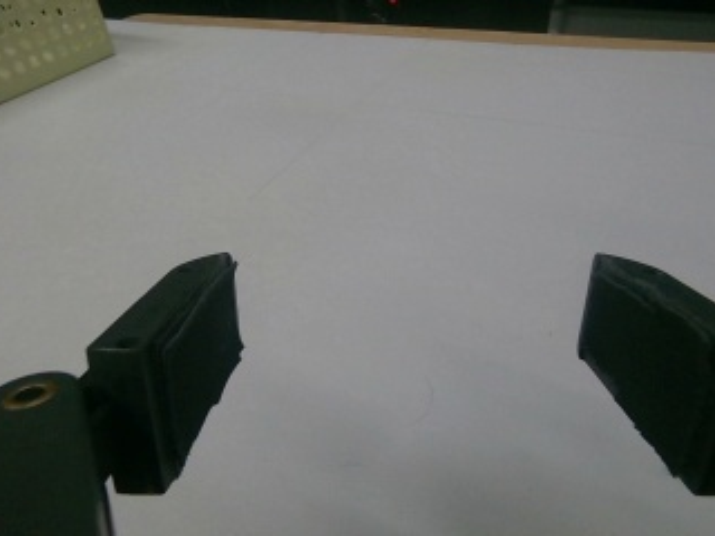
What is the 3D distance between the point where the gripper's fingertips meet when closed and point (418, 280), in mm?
101

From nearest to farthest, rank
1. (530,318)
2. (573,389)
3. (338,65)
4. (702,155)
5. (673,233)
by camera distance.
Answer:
1. (573,389)
2. (530,318)
3. (673,233)
4. (702,155)
5. (338,65)

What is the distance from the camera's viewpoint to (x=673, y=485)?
135 mm

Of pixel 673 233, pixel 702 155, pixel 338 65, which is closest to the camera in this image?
pixel 673 233

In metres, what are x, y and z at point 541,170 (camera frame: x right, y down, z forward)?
(0.103, -0.054, 0.268)

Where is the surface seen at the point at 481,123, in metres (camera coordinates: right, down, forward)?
(0.082, -0.095, 0.317)

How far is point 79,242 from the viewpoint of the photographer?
10.33 inches

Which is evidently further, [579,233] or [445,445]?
[579,233]

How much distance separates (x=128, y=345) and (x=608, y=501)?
134mm

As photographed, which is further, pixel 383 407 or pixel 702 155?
pixel 702 155

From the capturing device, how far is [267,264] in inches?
9.10

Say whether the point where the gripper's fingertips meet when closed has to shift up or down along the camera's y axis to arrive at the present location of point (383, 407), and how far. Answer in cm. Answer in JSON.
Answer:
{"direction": "down", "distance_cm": 4.1}

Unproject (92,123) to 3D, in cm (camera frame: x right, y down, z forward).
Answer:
(-20.8, -11.4, 38.6)

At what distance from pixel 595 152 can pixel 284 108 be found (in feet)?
0.721

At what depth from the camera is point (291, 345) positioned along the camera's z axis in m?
0.192

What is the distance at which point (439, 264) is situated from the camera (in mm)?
218

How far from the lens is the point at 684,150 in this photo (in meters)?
0.267

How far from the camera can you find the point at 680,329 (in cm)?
6.9

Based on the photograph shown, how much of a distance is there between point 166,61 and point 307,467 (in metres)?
0.464

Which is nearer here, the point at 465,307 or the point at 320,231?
the point at 465,307

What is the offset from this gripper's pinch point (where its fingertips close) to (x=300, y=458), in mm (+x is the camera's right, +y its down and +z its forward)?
(-30, 55, 44)

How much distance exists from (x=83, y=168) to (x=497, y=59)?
0.325m

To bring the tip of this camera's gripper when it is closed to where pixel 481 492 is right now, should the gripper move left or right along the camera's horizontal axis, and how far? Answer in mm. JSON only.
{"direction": "right", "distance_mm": 25}

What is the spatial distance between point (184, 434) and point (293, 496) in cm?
8.6

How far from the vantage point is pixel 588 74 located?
356 mm

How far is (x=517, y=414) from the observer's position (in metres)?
0.158

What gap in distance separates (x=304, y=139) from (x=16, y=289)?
18.5 cm
